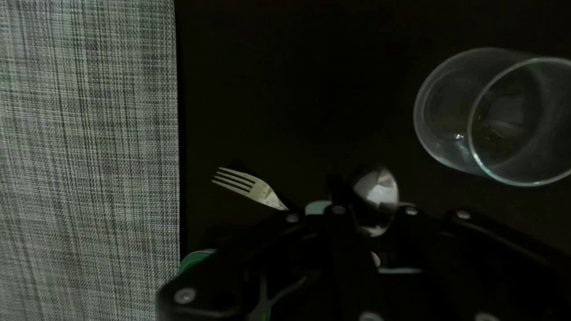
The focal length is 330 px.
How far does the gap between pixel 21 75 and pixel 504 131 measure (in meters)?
0.406

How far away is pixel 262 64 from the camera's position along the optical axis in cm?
28.7

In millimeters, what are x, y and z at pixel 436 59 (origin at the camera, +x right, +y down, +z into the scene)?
(123, -85, 271)

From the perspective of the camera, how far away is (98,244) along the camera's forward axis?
1.119 feet

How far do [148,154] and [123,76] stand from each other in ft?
0.239

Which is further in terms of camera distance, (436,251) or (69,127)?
(69,127)

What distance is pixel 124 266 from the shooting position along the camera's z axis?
347 mm

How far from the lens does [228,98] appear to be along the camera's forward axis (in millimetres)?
298

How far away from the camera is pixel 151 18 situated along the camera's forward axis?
27.7 cm

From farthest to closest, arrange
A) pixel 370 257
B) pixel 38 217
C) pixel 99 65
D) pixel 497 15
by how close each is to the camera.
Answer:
1. pixel 38 217
2. pixel 99 65
3. pixel 497 15
4. pixel 370 257

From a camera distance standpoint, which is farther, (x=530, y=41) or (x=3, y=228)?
(x=3, y=228)

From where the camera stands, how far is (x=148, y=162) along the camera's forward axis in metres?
0.311

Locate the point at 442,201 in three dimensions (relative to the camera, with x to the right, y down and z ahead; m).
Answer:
(0.143, 0.037, 0.302)

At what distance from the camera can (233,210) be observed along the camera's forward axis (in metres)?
0.326

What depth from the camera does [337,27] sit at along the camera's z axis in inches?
10.76

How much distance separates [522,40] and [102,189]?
1.286 feet

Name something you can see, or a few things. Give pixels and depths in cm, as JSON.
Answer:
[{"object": "silvery spoon", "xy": [378, 189], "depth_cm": 14.6}]

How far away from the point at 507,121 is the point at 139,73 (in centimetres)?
29.9
